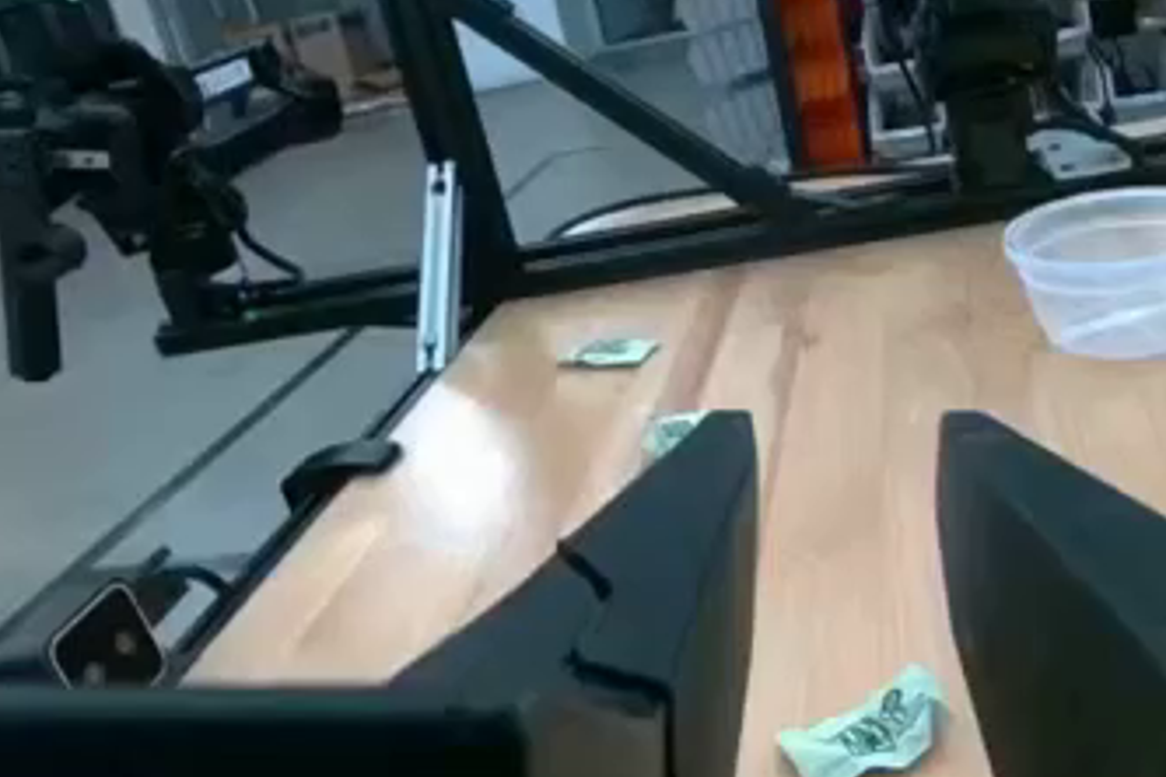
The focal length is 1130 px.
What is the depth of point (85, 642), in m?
0.412
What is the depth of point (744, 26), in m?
2.669
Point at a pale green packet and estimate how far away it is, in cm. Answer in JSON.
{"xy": [877, 733], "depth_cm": 33.2}
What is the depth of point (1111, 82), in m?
2.218
